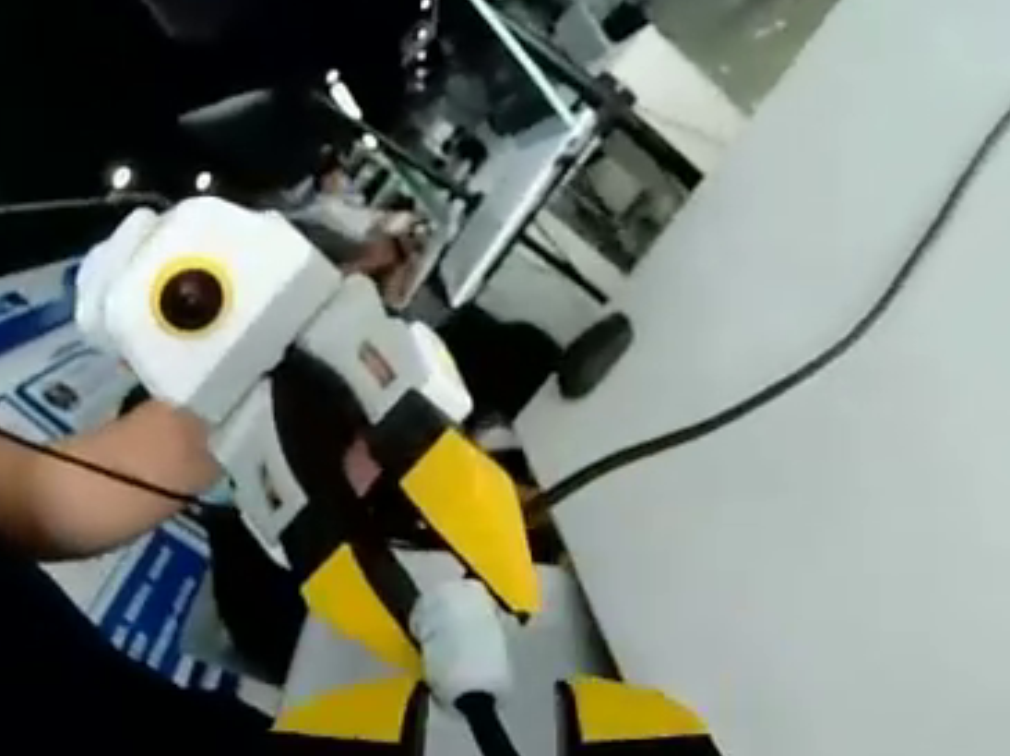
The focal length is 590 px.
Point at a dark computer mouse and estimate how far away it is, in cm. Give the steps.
Location: (593, 353)
Edges: (558, 390), (627, 321)
Apparent size = √((627 − 558)² + (390 − 321)²) = 98 px
Real size ≈ 9.4 cm
Depth = focal length × real size ÷ apparent size = 590 × 9.4 ÷ 98 = 56.6 cm
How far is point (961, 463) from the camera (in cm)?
19.0
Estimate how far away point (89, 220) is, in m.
2.88
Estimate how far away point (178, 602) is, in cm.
172.7
